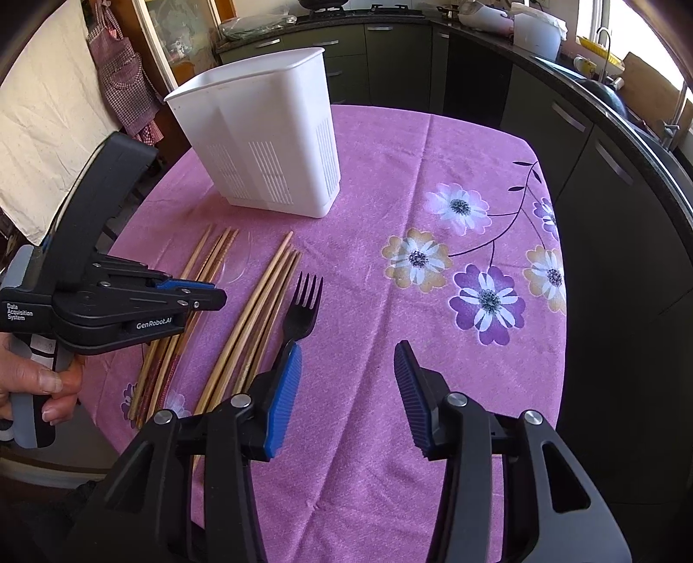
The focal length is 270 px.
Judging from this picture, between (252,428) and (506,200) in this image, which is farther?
(506,200)

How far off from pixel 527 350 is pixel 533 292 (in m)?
0.056

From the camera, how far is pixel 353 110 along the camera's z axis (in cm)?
37.4

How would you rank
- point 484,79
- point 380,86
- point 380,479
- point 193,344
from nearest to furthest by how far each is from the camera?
point 380,479, point 193,344, point 484,79, point 380,86

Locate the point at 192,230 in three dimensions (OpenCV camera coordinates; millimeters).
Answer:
(-184, -68, 282)

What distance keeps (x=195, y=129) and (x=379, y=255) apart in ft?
0.678

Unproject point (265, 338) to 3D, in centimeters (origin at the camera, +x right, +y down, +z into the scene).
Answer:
(-6.3, 4.2, 20.5)

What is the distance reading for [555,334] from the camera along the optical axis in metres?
0.177

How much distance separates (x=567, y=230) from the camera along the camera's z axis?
19.93 inches

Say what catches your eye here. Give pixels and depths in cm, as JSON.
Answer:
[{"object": "pink flowered tablecloth", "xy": [432, 303], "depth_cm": 20.6}]

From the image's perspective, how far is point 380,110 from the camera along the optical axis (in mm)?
368

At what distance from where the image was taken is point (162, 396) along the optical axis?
188mm

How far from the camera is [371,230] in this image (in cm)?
24.6

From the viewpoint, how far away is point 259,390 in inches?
3.27

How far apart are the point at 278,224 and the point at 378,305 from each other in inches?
5.33

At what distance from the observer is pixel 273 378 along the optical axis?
9.0 centimetres

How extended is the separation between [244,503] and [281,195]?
0.244m

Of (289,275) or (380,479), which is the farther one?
(289,275)
